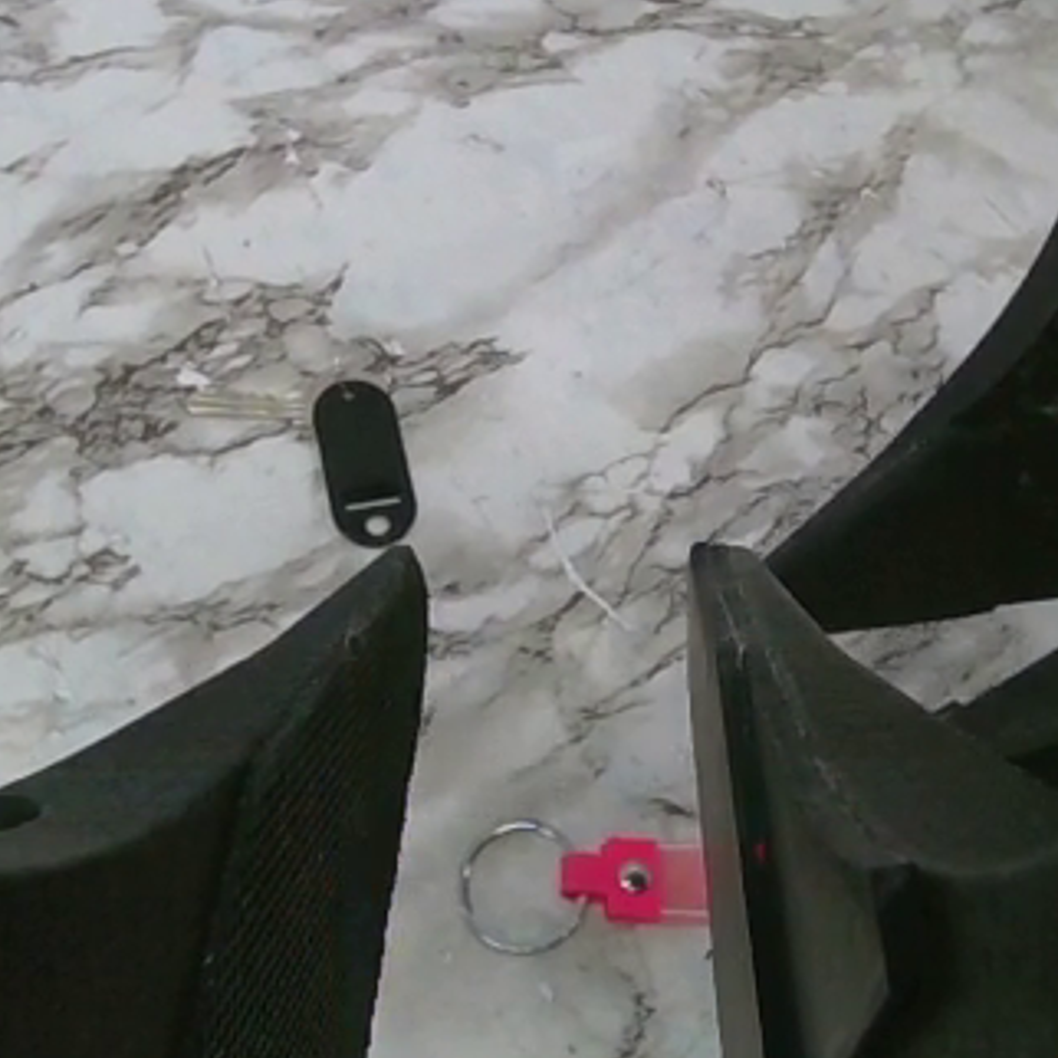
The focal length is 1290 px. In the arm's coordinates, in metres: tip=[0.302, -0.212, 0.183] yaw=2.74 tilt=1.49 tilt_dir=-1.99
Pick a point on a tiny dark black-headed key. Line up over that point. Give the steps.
Tiny dark black-headed key: pixel (356, 415)
Going straight down, the gripper lands at: (391, 930)
Offset right in the picture ≈ -0.022 m
Offset up in the picture ≈ 0.129 m
Picture right, in the arm's axes = (cos(yaw), sin(yaw)) = (cos(2.74), sin(2.74)) = (-0.920, 0.391)
Picture up, in the arm's axes = (-sin(yaw), cos(yaw)) = (-0.391, -0.920)
Move = offset right * picture right + offset up * picture up = -0.022 * (-0.920, 0.391) + 0.129 * (-0.391, -0.920) = (-0.030, -0.127) m
Target = tip + move = (0.302, -0.212) + (-0.030, -0.127) = (0.272, -0.339) m
Distance to move = sqrt((-0.030)^2 + (-0.127)^2) = 0.130 m
Lined up before moving (within 0.02 m)? 0.130 >= 0.02, so no
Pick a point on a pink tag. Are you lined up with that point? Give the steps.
Pink tag: pixel (648, 882)
Going straight down, the gripper lands at: (391, 930)
Offset right in the picture ≈ 0.059 m
Offset up in the picture ≈ 0.013 m
Picture right, in the arm's axes = (cos(yaw), sin(yaw)) = (cos(2.74), sin(2.74)) = (-0.920, 0.391)
Picture up, in the arm's axes = (-sin(yaw), cos(yaw)) = (-0.391, -0.920)
Move = offset right * picture right + offset up * picture up = 0.059 * (-0.920, 0.391) + 0.013 * (-0.391, -0.920) = (-0.059, 0.011) m
Target = tip + move = (0.302, -0.212) + (-0.059, 0.011) = (0.243, -0.201) m
Distance to move = sqrt((-0.059)^2 + 0.011^2) = 0.060 m
Lined up (within 0.02 m)? 0.060 >= 0.02, so no
